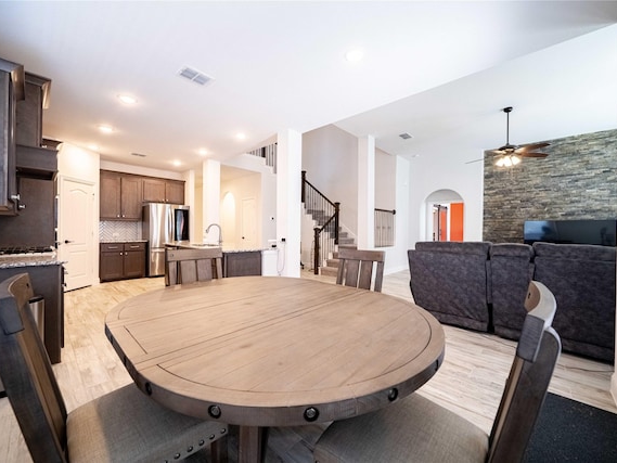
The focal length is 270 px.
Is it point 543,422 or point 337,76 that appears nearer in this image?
point 543,422

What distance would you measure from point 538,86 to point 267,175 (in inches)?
212

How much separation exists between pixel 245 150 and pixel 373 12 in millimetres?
3829

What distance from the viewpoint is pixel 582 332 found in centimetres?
227

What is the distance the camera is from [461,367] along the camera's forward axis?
2245 mm

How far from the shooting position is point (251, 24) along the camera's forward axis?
2088mm

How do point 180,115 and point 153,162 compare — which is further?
point 153,162

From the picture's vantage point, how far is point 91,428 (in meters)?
0.95

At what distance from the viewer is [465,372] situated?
7.09 feet

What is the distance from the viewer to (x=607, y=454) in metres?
1.36

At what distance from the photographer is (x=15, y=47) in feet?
7.87

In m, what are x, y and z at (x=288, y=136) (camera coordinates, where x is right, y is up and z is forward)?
(-0.28, 1.45, 4.19)

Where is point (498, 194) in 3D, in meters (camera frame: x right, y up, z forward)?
(4.72, 0.91, 6.61)

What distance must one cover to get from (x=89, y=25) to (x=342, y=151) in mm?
6207

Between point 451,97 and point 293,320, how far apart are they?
4.25 m

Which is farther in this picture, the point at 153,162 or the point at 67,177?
the point at 153,162

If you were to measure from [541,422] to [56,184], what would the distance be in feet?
22.5

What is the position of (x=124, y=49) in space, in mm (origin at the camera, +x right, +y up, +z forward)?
(-1557, 1547, 2409)

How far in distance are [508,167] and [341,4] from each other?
6.48 m

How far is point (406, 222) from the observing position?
7.42 meters

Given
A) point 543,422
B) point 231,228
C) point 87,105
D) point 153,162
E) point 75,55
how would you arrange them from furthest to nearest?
point 231,228 > point 153,162 > point 87,105 > point 75,55 > point 543,422

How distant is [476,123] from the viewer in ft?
16.5

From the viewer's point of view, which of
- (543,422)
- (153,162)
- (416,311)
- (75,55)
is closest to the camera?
(416,311)
